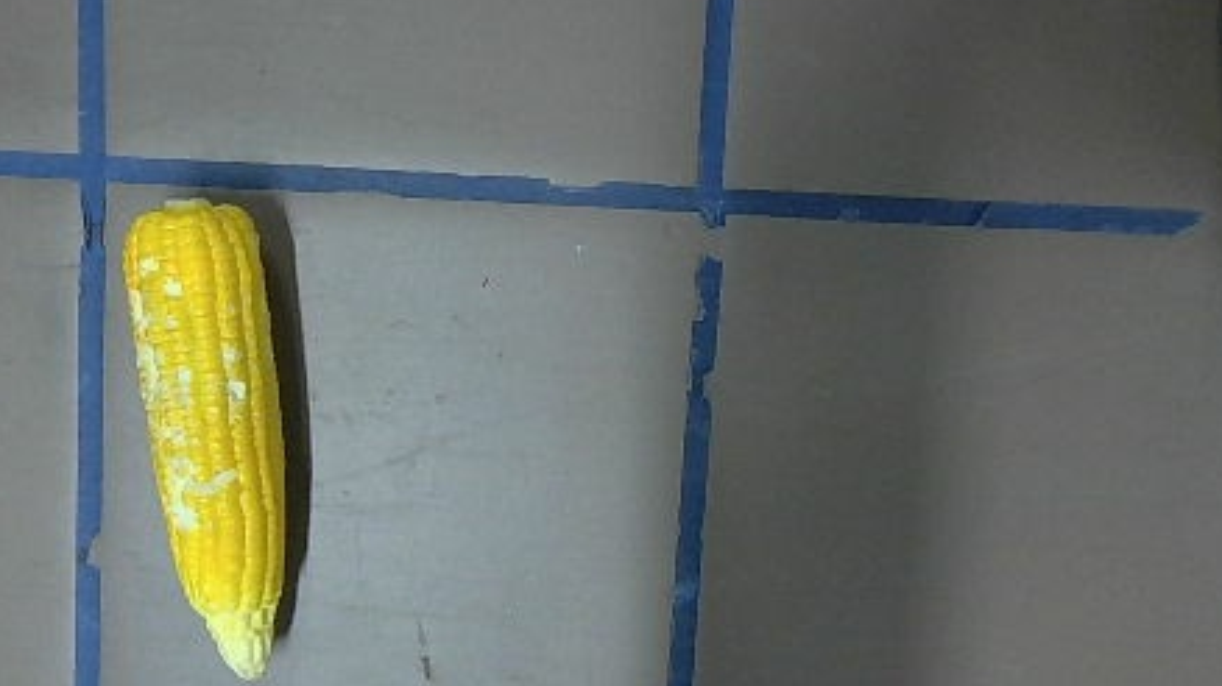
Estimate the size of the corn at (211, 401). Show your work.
Real size: about 18.1 cm
Opposite edges: (183, 203), (251, 678)
Size in pixels = sqrt((251 - 183)^2 + (678 - 203)^2) = 480 px
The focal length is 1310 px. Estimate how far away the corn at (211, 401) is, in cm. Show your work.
Depth = focal length * real size / size in pixels = 1310 * 18.1 / 480 = 49.4 cm
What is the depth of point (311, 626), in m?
0.518
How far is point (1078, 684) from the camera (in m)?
0.513
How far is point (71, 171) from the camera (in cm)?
49.5
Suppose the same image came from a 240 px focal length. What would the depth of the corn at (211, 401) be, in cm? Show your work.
Depth = focal length * real size / size in pixels = 240 * 18.1 / 480 = 9.1 cm
